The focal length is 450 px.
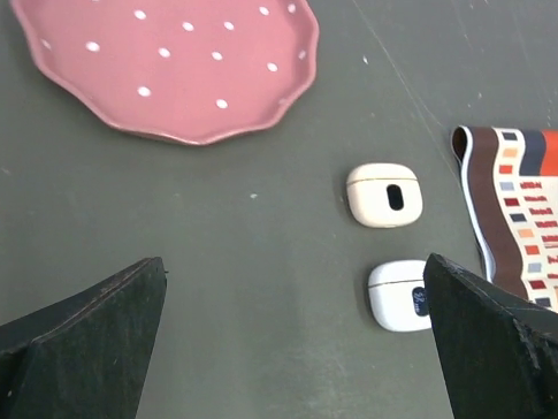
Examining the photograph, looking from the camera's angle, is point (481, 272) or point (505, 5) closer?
point (481, 272)

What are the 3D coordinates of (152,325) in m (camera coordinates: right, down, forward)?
(-0.039, 0.036, 0.139)

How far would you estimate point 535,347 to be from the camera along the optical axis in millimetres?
80

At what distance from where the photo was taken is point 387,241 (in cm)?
31.6

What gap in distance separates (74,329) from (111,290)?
22 millimetres

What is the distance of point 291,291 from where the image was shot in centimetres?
28.2

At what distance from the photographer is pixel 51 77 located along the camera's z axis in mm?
258

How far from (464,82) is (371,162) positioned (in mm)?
139

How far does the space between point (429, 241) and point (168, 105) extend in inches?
8.10

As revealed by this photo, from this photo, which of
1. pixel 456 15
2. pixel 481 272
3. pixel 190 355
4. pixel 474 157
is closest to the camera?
pixel 190 355

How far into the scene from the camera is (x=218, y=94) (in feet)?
0.996

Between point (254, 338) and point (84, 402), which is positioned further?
point (254, 338)

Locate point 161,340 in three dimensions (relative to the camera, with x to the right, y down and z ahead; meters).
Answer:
(-0.065, 0.073, 0.251)

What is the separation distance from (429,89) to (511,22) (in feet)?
0.510

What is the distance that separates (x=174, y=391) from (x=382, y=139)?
0.750 feet

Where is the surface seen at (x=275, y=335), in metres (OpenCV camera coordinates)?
(-0.002, 0.076, 0.270)

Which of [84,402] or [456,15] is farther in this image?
[456,15]

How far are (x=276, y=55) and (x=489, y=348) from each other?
0.277 m

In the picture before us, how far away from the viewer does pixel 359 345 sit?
0.930ft

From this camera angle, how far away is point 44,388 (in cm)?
8.0

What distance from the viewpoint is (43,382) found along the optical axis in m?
0.080

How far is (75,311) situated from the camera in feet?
0.321

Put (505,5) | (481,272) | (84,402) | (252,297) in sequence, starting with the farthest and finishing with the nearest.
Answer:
1. (505,5)
2. (481,272)
3. (252,297)
4. (84,402)
